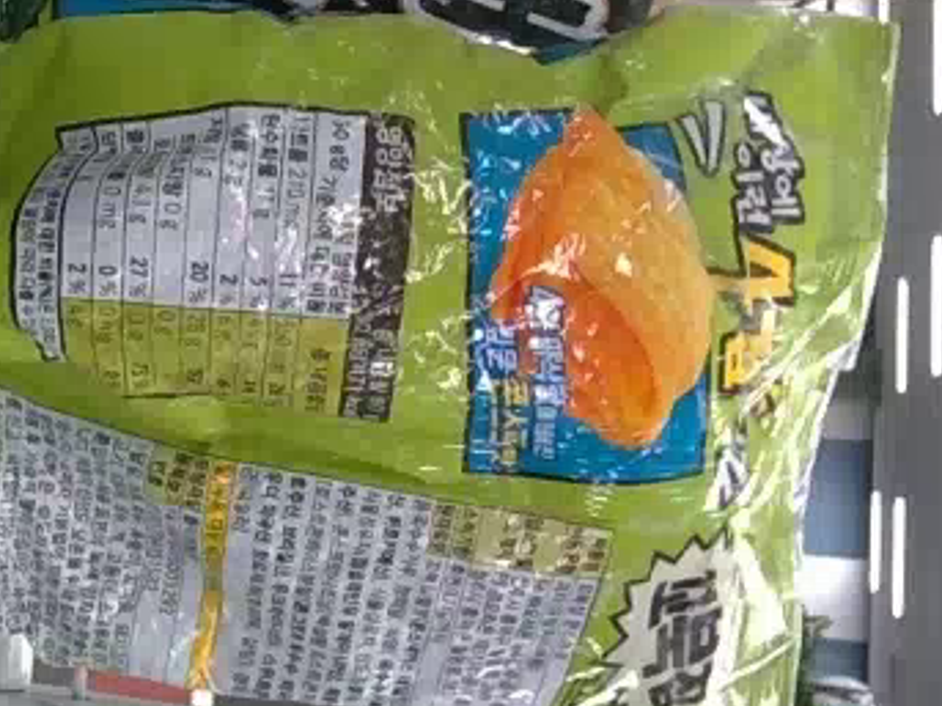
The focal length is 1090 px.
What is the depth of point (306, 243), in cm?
18.7
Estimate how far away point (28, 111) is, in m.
0.193
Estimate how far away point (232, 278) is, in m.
0.186
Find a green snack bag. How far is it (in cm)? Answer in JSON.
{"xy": [377, 363], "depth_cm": 19.4}
